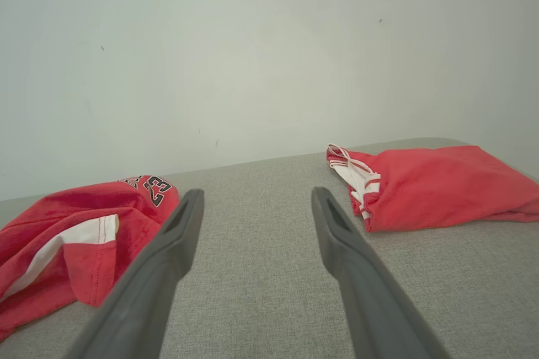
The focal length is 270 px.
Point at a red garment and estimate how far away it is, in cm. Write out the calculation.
Location: (30, 268)
Opposite edges: (18, 216), (59, 308)
Apparent size = sqrt((59 - 18)^2 + (308 - 216)^2) = 101 px
Actual size ≈ 9.4 cm
Distance = focal length * actual size / apparent size = 270 * 9.4 / 101 = 25.1 cm
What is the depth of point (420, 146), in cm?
47.1
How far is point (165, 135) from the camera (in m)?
0.644
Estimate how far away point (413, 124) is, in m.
0.635
